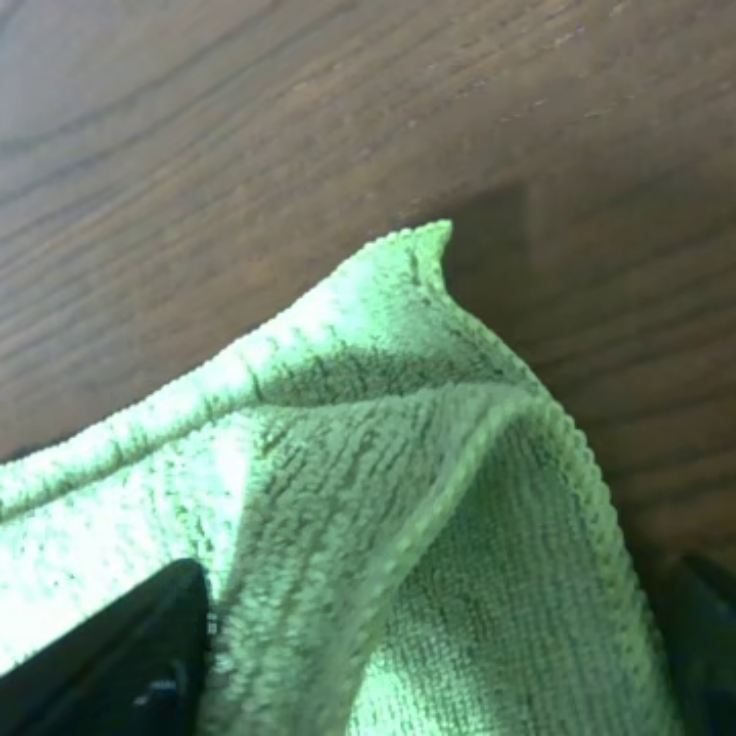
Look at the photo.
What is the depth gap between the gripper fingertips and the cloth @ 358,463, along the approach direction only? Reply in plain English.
Looking down the gripper's axis, the fingertips are behind the cloth @ 358,463 by 1 centimeter.

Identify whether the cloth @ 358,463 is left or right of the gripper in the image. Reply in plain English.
With the gripper as reference, the cloth @ 358,463 sits to the left.

